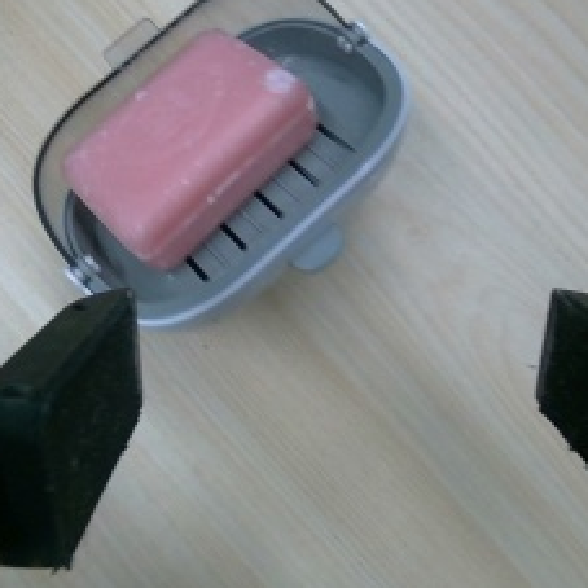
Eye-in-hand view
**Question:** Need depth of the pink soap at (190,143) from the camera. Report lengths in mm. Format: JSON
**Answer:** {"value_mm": 176}

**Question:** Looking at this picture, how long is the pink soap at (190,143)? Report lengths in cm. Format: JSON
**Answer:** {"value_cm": 7.5}

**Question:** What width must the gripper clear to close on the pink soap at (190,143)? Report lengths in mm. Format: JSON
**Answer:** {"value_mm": 50}

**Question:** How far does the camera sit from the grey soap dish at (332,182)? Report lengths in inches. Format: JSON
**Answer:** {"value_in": 7.2}

